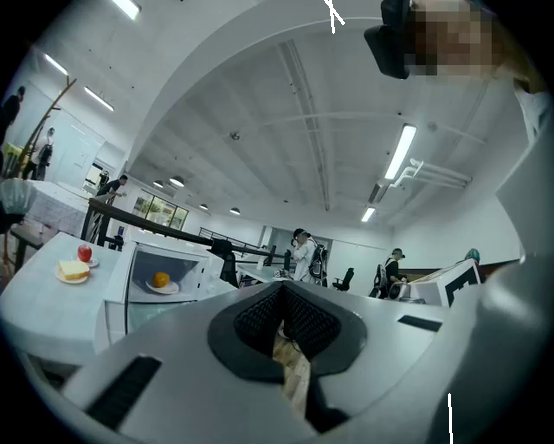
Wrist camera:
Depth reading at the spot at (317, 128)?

2.20 m

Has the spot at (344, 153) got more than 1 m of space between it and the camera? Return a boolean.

True

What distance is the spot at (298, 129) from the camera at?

2.44 m

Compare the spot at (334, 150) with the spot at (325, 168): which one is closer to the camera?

The spot at (334, 150)

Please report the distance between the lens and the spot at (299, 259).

1.69 m

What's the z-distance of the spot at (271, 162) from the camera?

3.70 m

